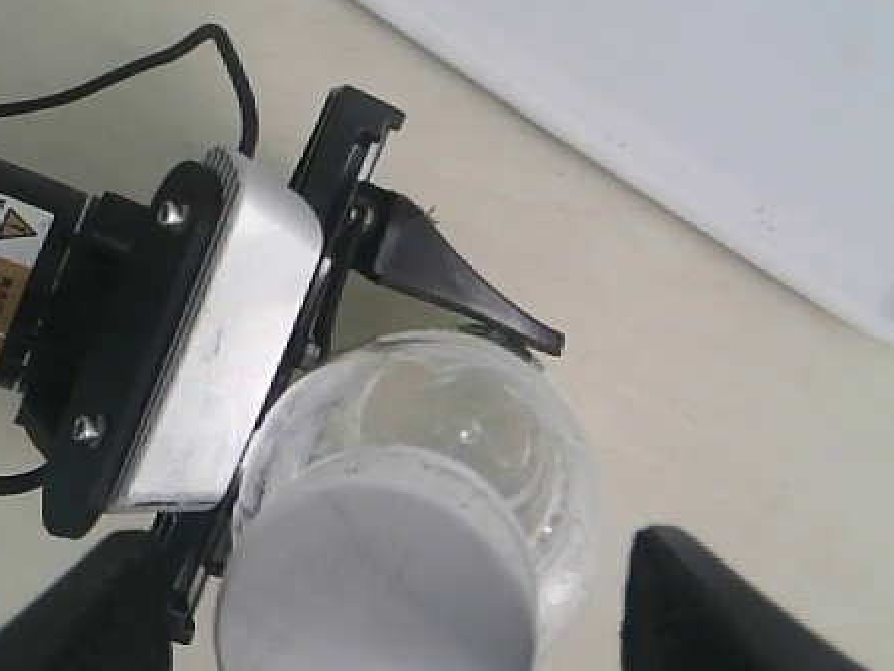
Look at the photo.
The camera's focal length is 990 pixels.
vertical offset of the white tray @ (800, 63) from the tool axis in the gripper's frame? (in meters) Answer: The gripper should go 0.041 m up.
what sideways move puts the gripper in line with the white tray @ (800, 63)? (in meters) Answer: 0.136 m to the right, roughly.
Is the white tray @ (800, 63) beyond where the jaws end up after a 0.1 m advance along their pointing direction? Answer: Yes
